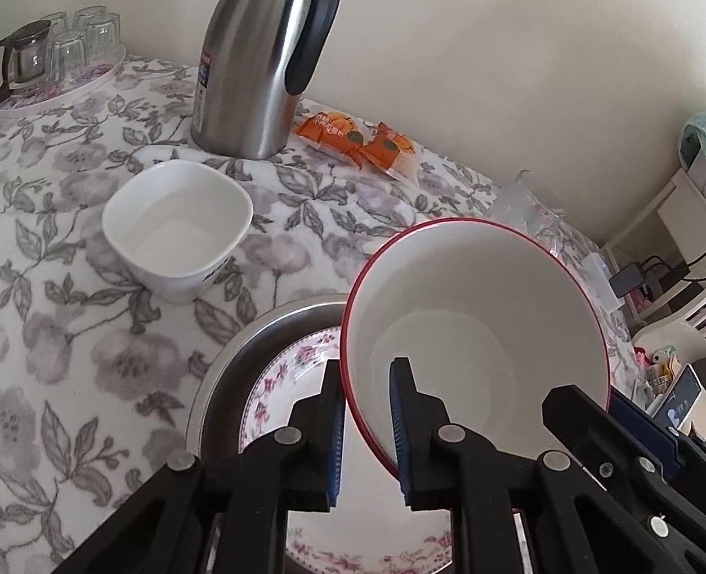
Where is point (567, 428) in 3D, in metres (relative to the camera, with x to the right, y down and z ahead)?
(0.075, 0.051, 0.098)

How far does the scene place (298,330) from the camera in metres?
0.229

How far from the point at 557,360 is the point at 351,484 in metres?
0.152

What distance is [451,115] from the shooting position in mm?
521

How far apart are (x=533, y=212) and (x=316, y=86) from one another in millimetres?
393

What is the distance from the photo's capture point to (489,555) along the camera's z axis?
0.043 meters

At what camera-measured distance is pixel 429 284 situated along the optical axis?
0.502 feet

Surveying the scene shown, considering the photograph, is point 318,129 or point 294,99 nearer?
point 294,99

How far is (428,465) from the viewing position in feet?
0.233

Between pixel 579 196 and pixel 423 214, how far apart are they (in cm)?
44.8

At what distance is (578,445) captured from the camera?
0.299ft

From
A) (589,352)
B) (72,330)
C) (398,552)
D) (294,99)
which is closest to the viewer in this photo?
(589,352)

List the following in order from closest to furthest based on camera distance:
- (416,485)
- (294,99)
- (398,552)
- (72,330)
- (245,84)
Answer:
(416,485) < (398,552) < (72,330) < (245,84) < (294,99)

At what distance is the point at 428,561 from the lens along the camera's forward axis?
6.34 inches

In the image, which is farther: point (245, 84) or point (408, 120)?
point (408, 120)

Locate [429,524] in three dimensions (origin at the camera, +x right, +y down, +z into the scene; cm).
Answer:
(5.1, 16.2, 19.2)

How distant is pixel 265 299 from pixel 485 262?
0.196 metres

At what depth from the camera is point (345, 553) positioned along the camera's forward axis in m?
0.163

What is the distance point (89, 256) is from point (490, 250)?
1.015ft

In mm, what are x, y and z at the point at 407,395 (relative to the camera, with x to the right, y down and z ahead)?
(16, 31, 96)

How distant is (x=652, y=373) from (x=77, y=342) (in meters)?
0.839

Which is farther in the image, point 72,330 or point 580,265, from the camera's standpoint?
point 580,265

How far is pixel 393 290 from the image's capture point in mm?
144
